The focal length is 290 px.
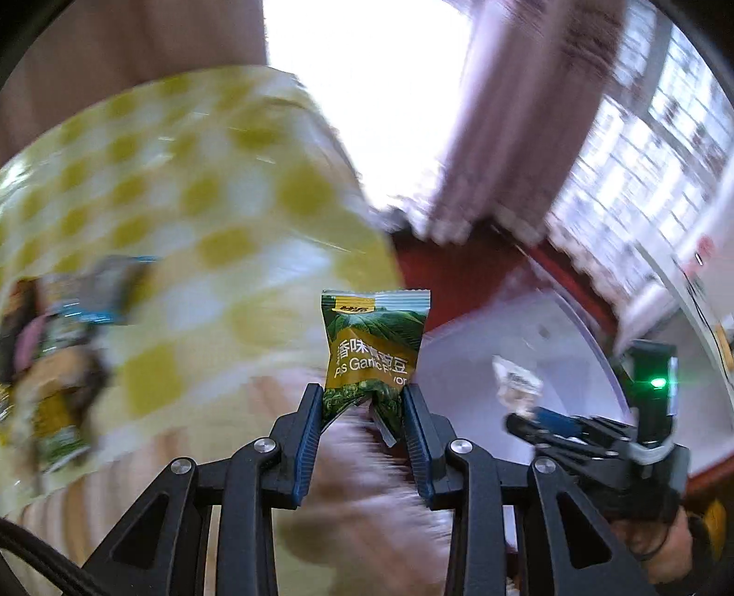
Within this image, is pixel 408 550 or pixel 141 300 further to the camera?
pixel 141 300

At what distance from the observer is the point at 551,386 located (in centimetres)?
38.7

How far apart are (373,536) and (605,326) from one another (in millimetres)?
1910

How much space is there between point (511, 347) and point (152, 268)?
1.693 ft

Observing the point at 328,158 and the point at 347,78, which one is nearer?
the point at 328,158

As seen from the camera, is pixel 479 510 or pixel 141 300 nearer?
pixel 479 510

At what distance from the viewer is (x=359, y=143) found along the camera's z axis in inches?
36.43

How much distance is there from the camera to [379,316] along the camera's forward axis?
120mm

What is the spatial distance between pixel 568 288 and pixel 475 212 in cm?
90.8

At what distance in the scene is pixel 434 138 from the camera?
93.5 centimetres

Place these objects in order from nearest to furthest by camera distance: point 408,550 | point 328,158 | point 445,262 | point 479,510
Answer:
1. point 479,510
2. point 408,550
3. point 328,158
4. point 445,262

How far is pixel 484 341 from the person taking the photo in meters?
0.41

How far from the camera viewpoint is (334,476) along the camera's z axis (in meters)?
0.11

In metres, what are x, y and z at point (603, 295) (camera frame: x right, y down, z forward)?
(1.391, -0.044, 1.259)

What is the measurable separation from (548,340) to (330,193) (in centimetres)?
38.1

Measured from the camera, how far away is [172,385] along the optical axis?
0.17m

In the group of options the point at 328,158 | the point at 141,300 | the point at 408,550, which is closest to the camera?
the point at 408,550

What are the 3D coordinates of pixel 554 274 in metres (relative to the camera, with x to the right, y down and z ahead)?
(1.185, -0.170, 1.527)

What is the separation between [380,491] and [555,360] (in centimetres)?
39.6

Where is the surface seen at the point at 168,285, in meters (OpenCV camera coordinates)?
(-0.190, -0.015, 0.227)

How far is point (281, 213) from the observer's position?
11.53 inches

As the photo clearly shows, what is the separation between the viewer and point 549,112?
3.065ft

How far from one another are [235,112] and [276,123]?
71mm
